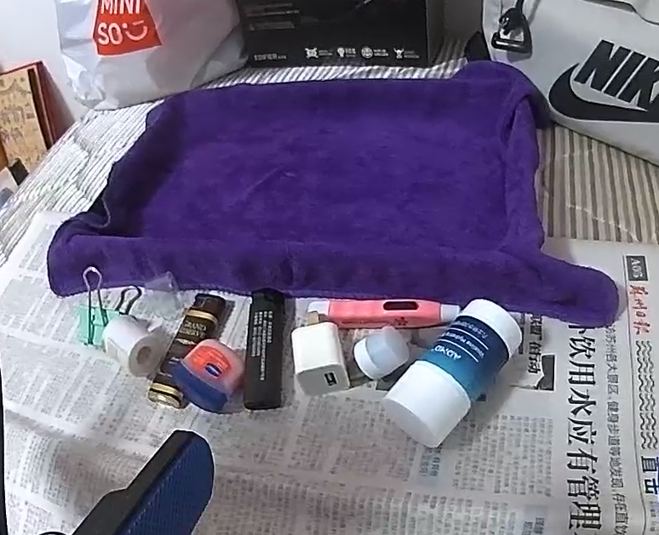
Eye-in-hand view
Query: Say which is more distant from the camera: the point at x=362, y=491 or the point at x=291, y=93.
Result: Of the two, the point at x=362, y=491 and the point at x=291, y=93, the farther is the point at x=291, y=93.
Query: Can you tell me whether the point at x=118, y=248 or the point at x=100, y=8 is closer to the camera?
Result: Comparing the point at x=118, y=248 with the point at x=100, y=8, the nearer to the camera is the point at x=118, y=248.
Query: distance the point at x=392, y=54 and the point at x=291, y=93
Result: Straight-line distance, the point at x=392, y=54 to the point at x=291, y=93: 13.2 cm.
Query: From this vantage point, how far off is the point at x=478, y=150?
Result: Along the camera's viewing axis, the point at x=478, y=150 is 39.6 cm out.
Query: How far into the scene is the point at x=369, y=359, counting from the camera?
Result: From the viewpoint of this photo, the point at x=369, y=359 is 26.9 cm away.
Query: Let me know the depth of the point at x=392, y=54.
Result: The point at x=392, y=54 is at a depth of 51.8 cm.
